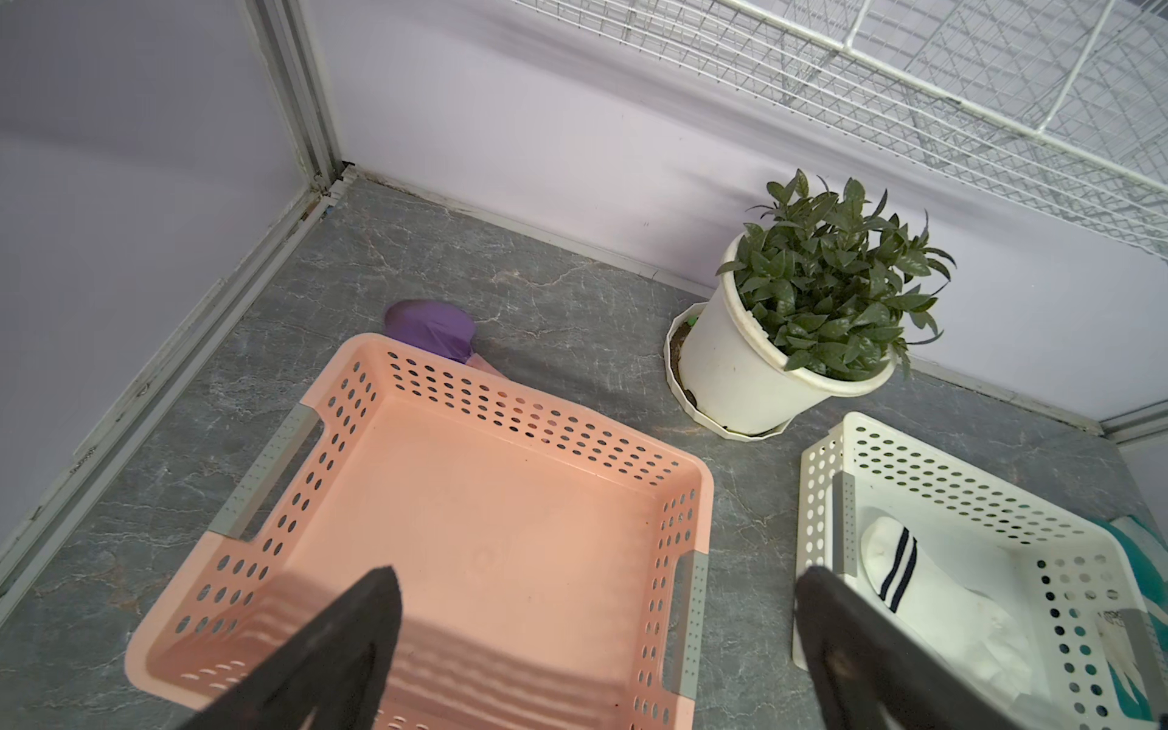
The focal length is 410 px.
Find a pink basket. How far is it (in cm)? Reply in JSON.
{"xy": [533, 515], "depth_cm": 35.3}
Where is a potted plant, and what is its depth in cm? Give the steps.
Pixel: (797, 333)
Opposite edges: (723, 258), (893, 366)
Span in pixels = √((893 − 723)² + (366 − 258)²) = 201 px
Physical span ≈ 16.2 cm
Distance = focal length × physical span / span in pixels = 410 × 16.2 / 201 = 33.0 cm
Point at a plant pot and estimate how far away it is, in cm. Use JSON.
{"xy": [748, 396], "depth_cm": 37.9}
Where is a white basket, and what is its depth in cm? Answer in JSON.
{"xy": [999, 538], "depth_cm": 44.2}
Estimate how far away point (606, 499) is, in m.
0.38
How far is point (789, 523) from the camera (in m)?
0.41
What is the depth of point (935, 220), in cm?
44.6
